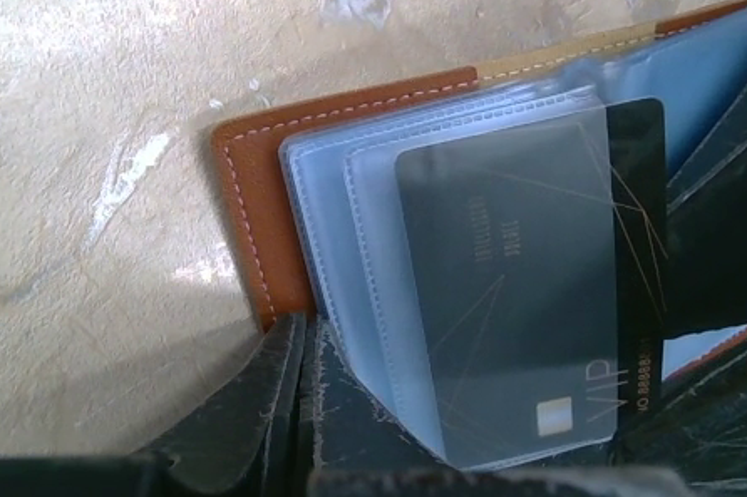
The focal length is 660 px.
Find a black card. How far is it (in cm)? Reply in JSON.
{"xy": [536, 220], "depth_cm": 13.5}
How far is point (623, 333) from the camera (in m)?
0.147
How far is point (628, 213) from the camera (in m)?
0.135
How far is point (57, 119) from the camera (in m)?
0.121
